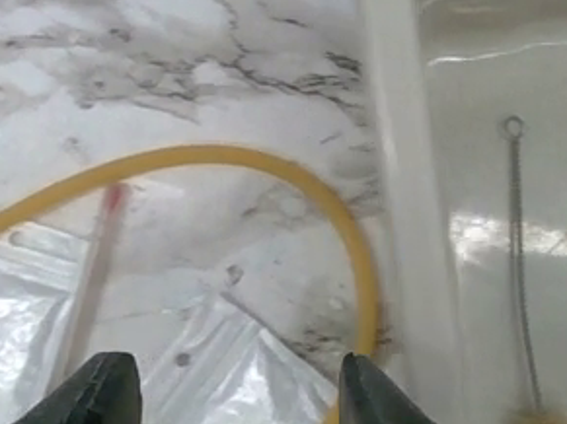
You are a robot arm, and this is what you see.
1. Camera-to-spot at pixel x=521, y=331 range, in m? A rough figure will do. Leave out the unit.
0.32
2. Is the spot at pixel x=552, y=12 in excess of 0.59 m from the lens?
No.
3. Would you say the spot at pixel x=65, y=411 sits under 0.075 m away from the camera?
No.
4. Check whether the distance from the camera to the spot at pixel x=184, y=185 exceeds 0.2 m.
Yes.
